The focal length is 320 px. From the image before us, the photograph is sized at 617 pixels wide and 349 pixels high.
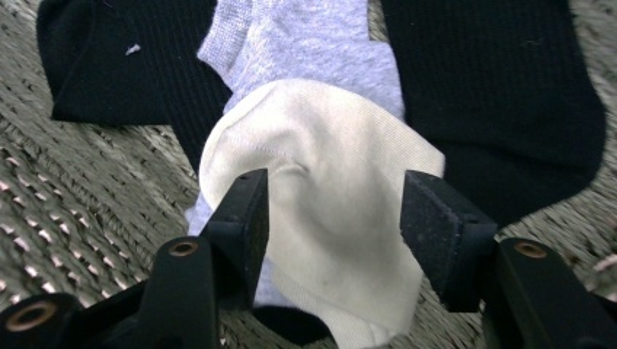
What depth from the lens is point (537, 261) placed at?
0.202 ft

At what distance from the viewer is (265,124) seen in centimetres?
11.1

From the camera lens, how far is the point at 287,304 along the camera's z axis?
14.5 cm

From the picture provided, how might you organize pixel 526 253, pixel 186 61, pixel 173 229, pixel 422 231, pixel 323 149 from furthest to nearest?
pixel 173 229, pixel 186 61, pixel 323 149, pixel 422 231, pixel 526 253

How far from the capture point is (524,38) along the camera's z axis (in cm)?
13.0

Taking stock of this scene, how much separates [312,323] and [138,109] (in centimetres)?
13.3

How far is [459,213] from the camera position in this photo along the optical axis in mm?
71

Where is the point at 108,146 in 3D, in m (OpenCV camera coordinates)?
(-0.103, -0.015, 0.163)

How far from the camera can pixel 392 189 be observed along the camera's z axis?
0.356ft

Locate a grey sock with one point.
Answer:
[304, 44]

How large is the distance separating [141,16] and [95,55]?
0.030 metres

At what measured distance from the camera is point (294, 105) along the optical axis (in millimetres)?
114

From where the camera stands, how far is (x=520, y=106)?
13.2cm

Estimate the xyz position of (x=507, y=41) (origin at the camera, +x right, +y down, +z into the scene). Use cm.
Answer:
(8.3, -5.5, 13.1)

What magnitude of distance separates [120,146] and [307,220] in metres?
0.116

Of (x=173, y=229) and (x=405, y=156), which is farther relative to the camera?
(x=173, y=229)

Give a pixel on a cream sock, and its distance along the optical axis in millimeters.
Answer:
(328, 189), 117 millimeters

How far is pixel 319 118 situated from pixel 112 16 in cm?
10.8

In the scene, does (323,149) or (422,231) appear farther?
(323,149)
